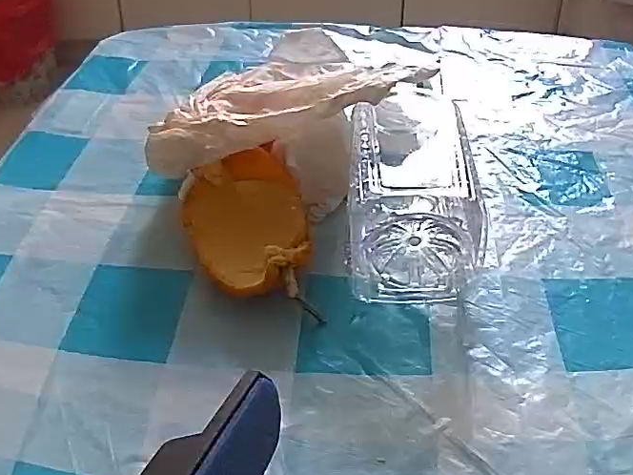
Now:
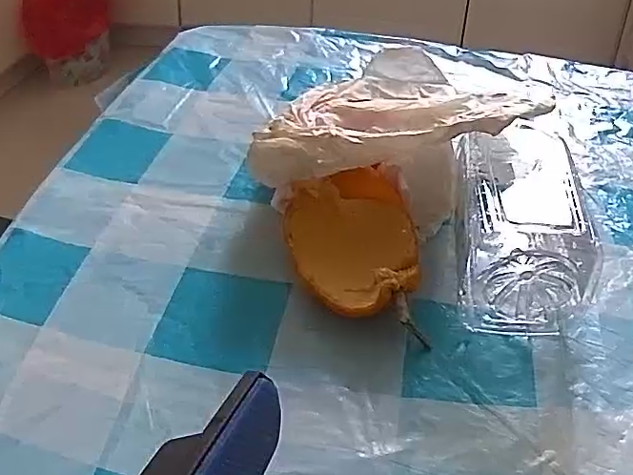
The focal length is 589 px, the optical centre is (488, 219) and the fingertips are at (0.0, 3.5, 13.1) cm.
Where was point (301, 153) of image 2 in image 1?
[190, 140]
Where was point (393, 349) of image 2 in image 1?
[288, 326]
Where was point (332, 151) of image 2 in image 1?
[220, 135]
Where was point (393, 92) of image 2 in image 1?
[294, 74]
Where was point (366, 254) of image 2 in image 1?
[261, 234]
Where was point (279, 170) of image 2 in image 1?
[173, 159]
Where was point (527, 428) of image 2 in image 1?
[421, 396]
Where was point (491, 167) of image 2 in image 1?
[382, 137]
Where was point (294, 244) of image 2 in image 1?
[193, 231]
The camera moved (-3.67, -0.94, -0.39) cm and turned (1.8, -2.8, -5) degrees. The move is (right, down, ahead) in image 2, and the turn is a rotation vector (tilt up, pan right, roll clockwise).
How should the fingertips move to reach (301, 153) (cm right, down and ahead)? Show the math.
Same point in image 1: (190, 140)
Lens distortion: too large to triangulate
Depth ≈ 25.6 cm
Right of the camera ≈ -8.4 cm
Down from the camera ≈ -3.0 cm
From the fingertips = (right, down, depth) - fingertips = (-8.4, -3.0, 25.6) - (0.0, 3.5, 13.1) = (-8.4, -6.5, 12.5) cm
Would the fingertips close on that exact spot? no
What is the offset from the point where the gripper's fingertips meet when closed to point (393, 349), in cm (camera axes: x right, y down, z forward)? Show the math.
Same point in image 1: (288, 326)
Lens distortion: too large to triangulate
Depth ≈ 24.4 cm
Right of the camera ≈ -4.1 cm
Down from the camera ≈ 5.5 cm
From the fingertips = (right, down, depth) - fingertips = (-4.1, 5.5, 24.4) - (0.0, 3.5, 13.1) = (-4.1, 2.0, 11.3) cm
Would the fingertips close on that exact spot? no
